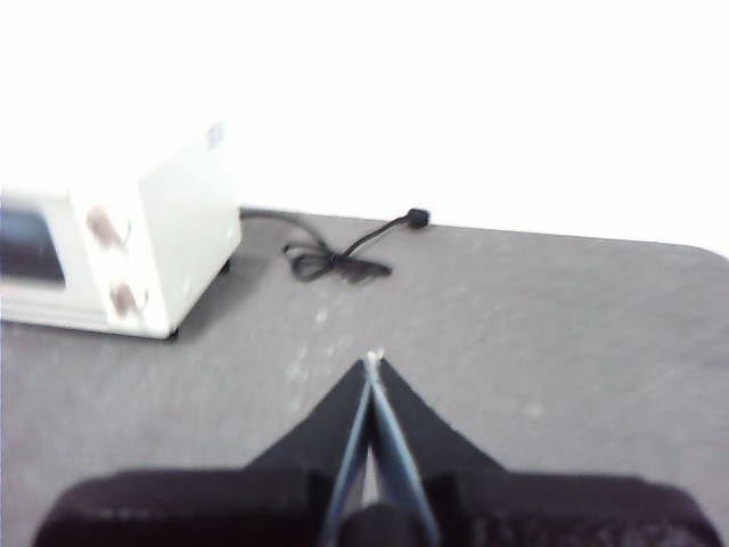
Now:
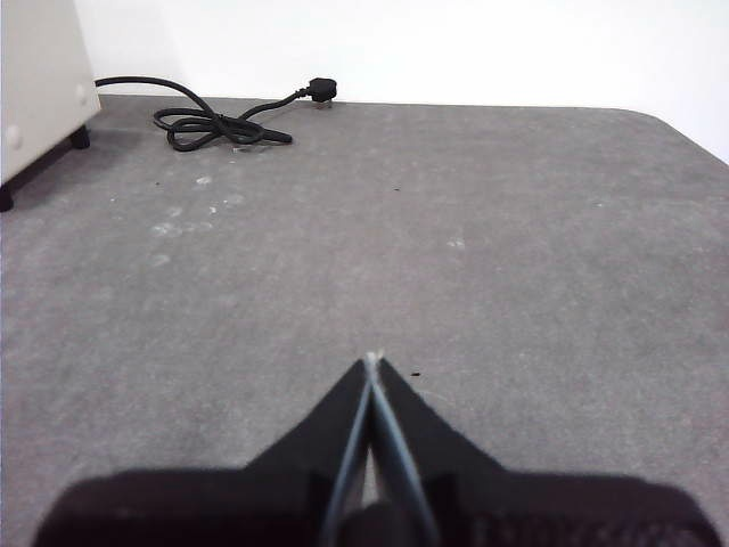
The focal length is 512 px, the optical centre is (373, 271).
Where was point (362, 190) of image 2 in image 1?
[451, 338]
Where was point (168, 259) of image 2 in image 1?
[297, 406]
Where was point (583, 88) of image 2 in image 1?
[662, 225]
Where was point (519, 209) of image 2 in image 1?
[590, 372]
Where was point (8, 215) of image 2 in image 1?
[175, 348]
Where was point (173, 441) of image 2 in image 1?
out of view
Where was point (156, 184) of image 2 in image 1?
[284, 319]
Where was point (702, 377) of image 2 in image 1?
out of view
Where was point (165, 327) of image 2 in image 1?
hidden
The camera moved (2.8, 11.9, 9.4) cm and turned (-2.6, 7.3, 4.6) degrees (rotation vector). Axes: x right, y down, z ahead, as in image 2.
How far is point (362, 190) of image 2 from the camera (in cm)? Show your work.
Same point in image 1: (451, 338)
Lens distortion: small
With the camera's turn undone = (451, 338) rotated by (2.6, -7.3, -4.6) degrees = (389, 310)
Disparity in y = 310 - 190 = 120 px
Pixels from centre = 310 - 271 = 39 px
Depth = (focal length * move down - pixels from centre * move ahead) / disparity = (512 * 11.9 - 39 * 9.4) / 120 = (6092.8 - 366.6) / 120 = 5726.2 / 120 = 47.7 cm
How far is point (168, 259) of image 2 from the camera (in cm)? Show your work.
Same point in image 1: (297, 406)
Lens distortion: small
With the camera's turn undone = (297, 406) rotated by (2.6, -7.3, -4.6) degrees = (240, 393)
Disparity in y = 393 - 259 = 134 px
Pixels from centre = 393 - 271 = 122 px
Depth = (focal length * move down - pixels from centre * move ahead) / disparity = (512 * 11.9 - 122 * 9.4) / 134 = (6092.8 - 1146.8) / 134 = 4946 / 134 = 36.9 cm
